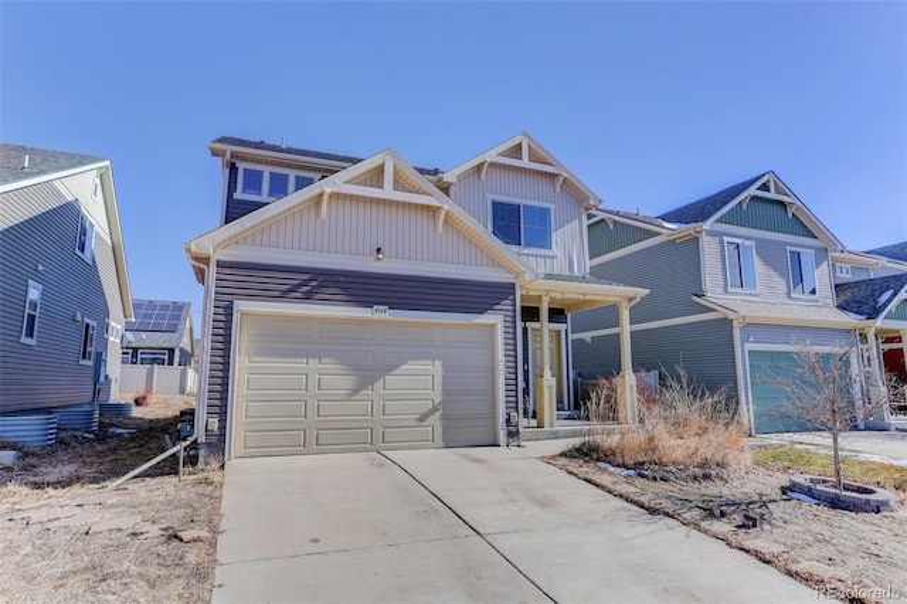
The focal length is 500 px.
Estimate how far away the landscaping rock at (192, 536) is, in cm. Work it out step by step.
Endpoints: (175, 537), (210, 533)
Physical span ≈ 32.6 cm
Span in the image = √((210 − 175)² + (537 − 533)²) = 35 px
Depth = focal length × physical span / span in the image = 500 × 32.6 / 35 = 465.7 cm
